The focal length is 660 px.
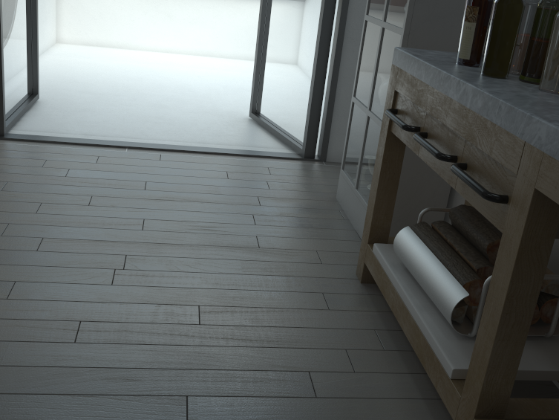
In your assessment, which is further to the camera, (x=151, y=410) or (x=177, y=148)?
(x=177, y=148)

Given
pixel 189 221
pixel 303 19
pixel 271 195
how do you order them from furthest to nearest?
1. pixel 303 19
2. pixel 271 195
3. pixel 189 221

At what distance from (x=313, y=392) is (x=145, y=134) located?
111 inches

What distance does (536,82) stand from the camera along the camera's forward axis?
1954 mm

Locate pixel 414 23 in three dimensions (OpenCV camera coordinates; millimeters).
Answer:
(565, -779, 2742)

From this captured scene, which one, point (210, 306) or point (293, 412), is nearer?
point (293, 412)

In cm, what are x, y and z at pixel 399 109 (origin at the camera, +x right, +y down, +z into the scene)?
(44, -37, 243)

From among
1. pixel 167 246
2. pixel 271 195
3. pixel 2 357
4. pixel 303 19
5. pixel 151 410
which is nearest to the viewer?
pixel 151 410

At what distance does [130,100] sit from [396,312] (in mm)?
3617

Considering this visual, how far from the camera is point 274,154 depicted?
4.31 meters

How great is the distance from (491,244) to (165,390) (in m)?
1.11

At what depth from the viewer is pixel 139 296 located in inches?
96.4

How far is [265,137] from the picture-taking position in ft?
15.5

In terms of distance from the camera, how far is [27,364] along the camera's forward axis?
1996mm

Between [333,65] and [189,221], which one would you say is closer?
[189,221]

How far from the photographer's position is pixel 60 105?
4.90m

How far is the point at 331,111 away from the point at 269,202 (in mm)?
987

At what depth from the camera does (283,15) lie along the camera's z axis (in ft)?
69.1

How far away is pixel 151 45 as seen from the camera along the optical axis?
7.70 metres

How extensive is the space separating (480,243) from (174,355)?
41.6 inches

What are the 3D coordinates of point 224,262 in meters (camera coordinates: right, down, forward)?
(-0.23, 0.22, 2.79)

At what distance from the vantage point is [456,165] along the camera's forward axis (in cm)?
182

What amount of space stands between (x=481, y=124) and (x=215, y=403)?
3.57 feet
